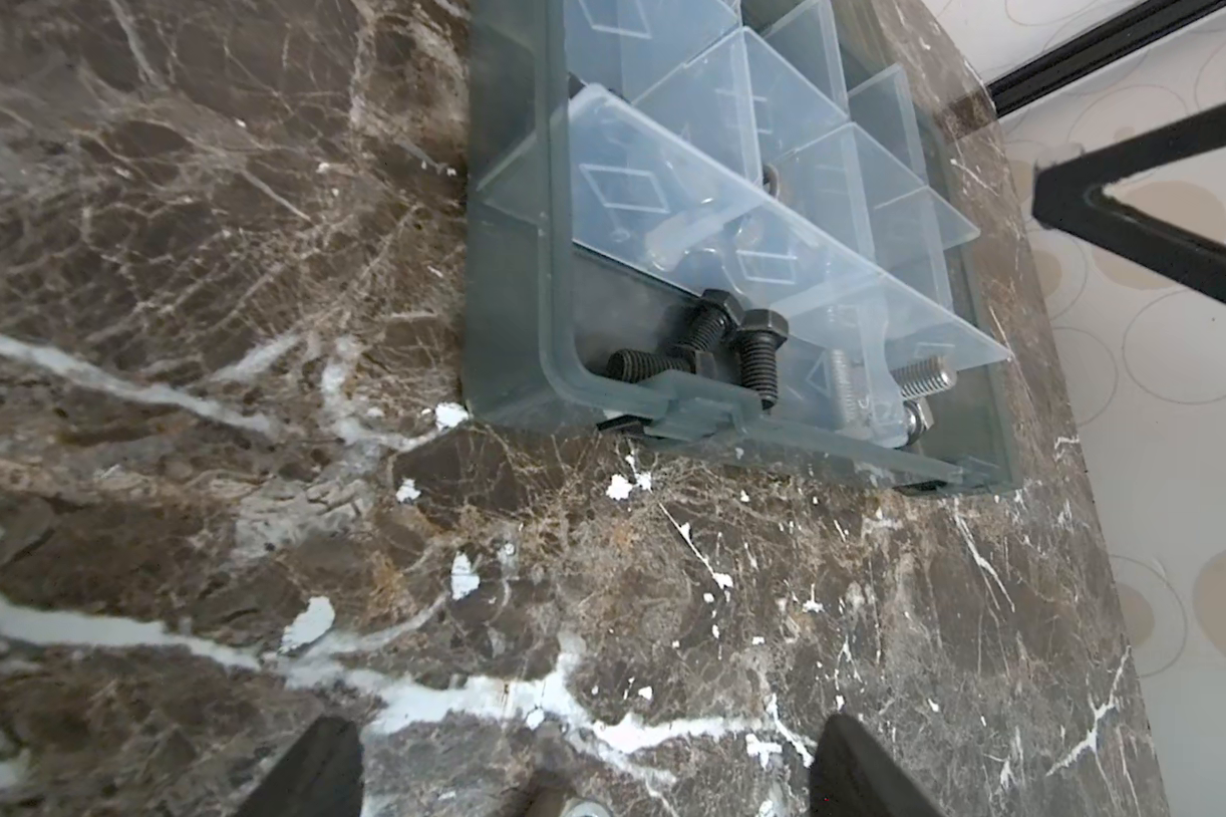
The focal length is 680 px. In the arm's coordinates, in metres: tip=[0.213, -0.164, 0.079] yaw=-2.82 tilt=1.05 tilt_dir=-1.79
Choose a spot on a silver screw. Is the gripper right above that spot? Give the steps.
Silver screw: pixel (921, 377)
Spot straight below the gripper: (344, 731)
Gap right in the image ~ 0.229 m
Gap up in the image ~ 0.120 m
Image right, in the arm's axes = (cos(yaw), sin(yaw)) = (cos(-2.82), sin(-2.82)) = (-0.949, -0.316)
Image up, in the arm's axes = (-sin(yaw), cos(yaw)) = (0.316, -0.949)
Move = gap right * image right + gap up * image up = 0.229 * (-0.949, -0.316) + 0.120 * (0.316, -0.949) = (-0.179, -0.186) m
New position = tip + move = (0.213, -0.164) + (-0.179, -0.186) = (0.034, -0.350) m
Distance to move = sqrt((-0.179)**2 + (-0.186)**2) = 0.258 m
Lined up (within 0.02 m)? 0.258 >= 0.02, so no
